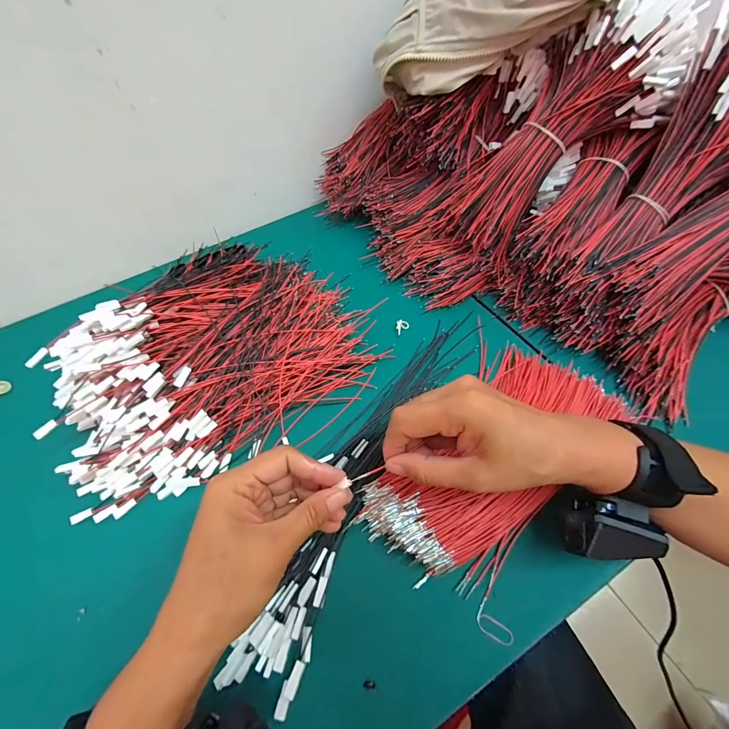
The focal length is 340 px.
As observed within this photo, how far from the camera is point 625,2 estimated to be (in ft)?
1.01

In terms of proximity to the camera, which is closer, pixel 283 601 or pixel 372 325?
pixel 283 601

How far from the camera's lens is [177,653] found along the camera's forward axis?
16.7cm

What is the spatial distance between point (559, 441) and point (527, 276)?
230mm

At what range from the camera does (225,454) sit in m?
0.32

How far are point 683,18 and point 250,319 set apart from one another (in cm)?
47.1

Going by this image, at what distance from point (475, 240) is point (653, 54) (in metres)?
0.21

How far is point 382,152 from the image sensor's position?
49.6 centimetres

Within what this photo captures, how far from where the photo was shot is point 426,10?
0.36 m

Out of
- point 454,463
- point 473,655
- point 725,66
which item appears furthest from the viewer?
point 725,66

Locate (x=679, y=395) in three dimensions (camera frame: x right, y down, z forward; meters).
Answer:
(0.290, 0.029, 0.315)

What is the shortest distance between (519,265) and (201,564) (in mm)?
392

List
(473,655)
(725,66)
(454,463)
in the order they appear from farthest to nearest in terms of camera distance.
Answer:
(725,66) > (473,655) > (454,463)

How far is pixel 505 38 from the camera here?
343mm

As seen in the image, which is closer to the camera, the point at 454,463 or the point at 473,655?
the point at 454,463

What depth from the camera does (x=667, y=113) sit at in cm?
33.5

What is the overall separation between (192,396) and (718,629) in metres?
1.15

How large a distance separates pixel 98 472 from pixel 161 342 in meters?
0.13

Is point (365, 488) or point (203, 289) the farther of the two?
point (203, 289)

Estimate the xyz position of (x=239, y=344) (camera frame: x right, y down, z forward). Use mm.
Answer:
(-127, -21, 349)

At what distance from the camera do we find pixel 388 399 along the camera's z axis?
0.36 meters

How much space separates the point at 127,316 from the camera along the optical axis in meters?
0.32

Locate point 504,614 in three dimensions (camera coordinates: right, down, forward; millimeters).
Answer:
(100, 179, 245)
